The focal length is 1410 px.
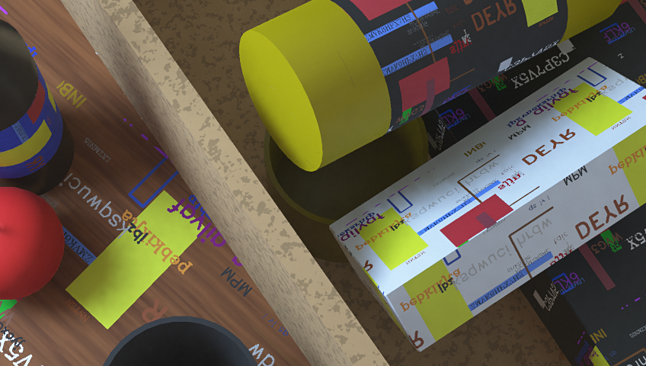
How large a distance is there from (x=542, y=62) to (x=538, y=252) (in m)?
0.146

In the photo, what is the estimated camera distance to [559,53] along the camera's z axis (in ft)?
2.608

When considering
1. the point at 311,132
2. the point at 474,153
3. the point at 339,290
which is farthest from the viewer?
the point at 339,290

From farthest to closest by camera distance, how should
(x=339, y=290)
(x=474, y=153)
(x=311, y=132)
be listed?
(x=339, y=290) → (x=474, y=153) → (x=311, y=132)

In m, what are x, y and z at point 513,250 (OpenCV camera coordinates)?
(0.092, 0.033, 0.684)

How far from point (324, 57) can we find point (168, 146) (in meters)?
0.191

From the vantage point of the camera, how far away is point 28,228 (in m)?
0.794

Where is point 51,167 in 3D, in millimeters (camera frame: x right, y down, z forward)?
(-160, -9, 833)

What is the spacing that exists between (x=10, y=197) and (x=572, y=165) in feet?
1.053

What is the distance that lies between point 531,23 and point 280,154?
0.204 meters

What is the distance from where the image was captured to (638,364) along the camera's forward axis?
720mm

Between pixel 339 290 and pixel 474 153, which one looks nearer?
pixel 474 153

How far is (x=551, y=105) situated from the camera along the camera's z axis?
0.740m

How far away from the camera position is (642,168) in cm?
69.1

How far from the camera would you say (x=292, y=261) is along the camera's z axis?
0.671 m

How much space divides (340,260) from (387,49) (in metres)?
0.199

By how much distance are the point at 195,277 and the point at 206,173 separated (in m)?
0.125

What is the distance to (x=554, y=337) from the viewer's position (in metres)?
0.779

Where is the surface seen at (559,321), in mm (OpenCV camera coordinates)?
(127, 74, 758)

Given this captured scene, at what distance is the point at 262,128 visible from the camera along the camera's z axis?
0.869 metres

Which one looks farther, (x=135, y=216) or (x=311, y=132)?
(x=135, y=216)

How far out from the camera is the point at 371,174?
0.856 m
